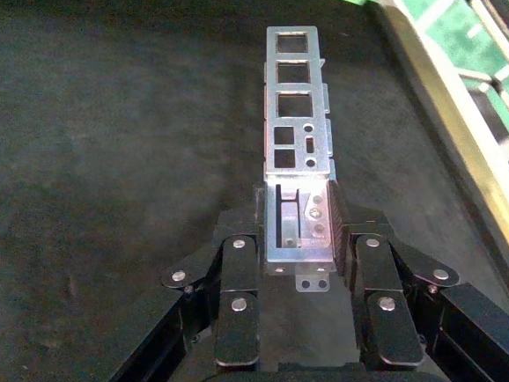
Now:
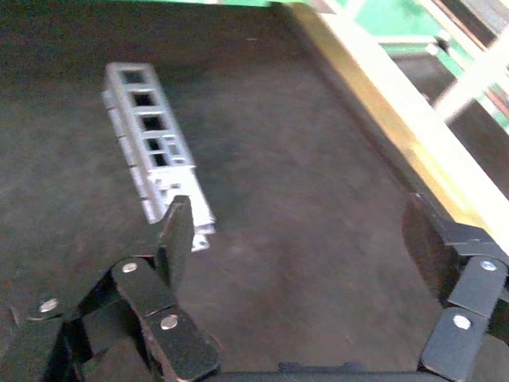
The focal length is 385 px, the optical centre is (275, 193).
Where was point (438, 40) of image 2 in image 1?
[493, 80]
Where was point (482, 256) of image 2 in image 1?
on the gripper
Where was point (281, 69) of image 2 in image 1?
[370, 73]
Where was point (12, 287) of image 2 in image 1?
[72, 250]
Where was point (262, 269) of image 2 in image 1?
[333, 286]
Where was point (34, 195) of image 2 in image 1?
[110, 150]
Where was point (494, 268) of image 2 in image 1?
on the gripper
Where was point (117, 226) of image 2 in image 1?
[191, 204]
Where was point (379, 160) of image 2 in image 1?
[456, 191]
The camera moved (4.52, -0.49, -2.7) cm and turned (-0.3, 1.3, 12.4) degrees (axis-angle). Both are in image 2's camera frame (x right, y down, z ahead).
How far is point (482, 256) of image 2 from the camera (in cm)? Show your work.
Match in image 1: it moves with the camera, so can't triangulate
Depth ≈ 11.4 cm
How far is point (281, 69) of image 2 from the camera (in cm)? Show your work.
Match in image 1: (370, 73)
Lens distortion: small
Without the rotation = (370, 73) rotated by (0.3, -1.3, -12.4) degrees = (333, 55)
Disparity in x = 333 - 281 = 52 px
Pixels from centre = 333 - 275 = 58 px
Depth = (focal length * move right - pixels from centre * move ahead) / disparity = (385 * 4.52 - 58 * (-2.7)) / 52 = (1740.2 - (-156.6)) / 52 = 1896.8 / 52 = 36.5 cm
